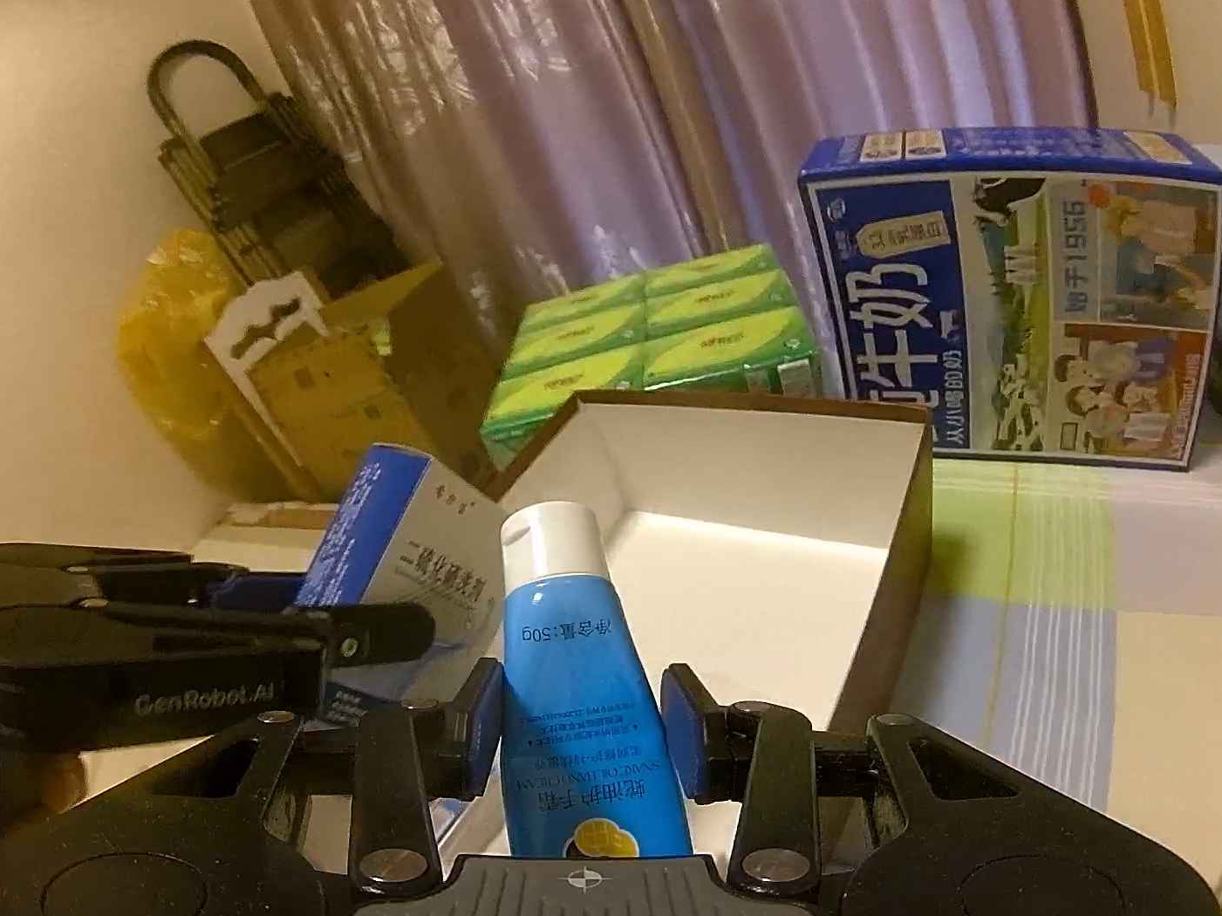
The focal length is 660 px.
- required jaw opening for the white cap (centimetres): 2.4
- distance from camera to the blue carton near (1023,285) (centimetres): 31.9
